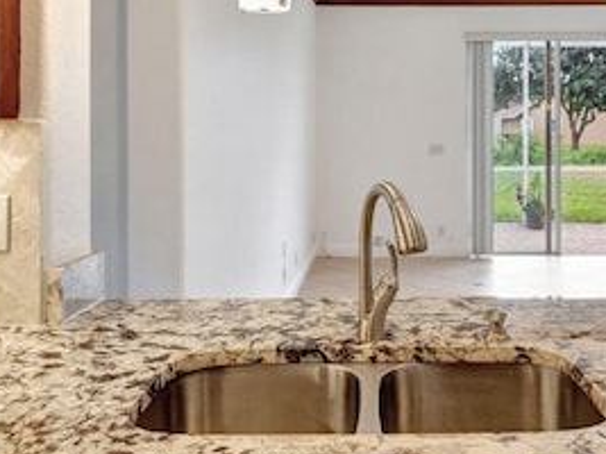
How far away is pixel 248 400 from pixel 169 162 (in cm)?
124

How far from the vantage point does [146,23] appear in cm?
249

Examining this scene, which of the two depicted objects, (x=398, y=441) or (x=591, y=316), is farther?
(x=591, y=316)

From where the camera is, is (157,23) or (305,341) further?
(157,23)

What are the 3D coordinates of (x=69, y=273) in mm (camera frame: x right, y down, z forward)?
(-506, 94, 1689)

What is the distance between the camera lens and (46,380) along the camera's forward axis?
1.29 metres

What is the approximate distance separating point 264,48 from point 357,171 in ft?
10.6

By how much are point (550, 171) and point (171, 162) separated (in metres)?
5.46

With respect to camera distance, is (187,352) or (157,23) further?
(157,23)

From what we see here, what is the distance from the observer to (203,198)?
2.85 m

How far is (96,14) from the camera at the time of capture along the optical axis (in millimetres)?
2678

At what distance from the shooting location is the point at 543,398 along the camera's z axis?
1396mm

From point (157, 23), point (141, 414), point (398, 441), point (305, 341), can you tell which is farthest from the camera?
point (157, 23)

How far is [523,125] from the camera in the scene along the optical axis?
7.18 m

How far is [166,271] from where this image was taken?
2.59 meters

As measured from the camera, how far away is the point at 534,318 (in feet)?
5.25

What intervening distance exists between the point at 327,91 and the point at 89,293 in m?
5.76

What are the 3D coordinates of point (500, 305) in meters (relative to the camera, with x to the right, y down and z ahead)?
(0.47, 0.18, 1.73)

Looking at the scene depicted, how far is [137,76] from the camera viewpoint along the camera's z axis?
2507 mm

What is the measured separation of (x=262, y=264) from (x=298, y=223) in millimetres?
1708

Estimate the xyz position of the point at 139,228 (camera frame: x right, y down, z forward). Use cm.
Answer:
(-55, -1, 258)

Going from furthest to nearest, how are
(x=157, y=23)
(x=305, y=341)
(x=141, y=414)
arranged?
(x=157, y=23) → (x=305, y=341) → (x=141, y=414)

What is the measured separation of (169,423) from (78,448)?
0.38 m
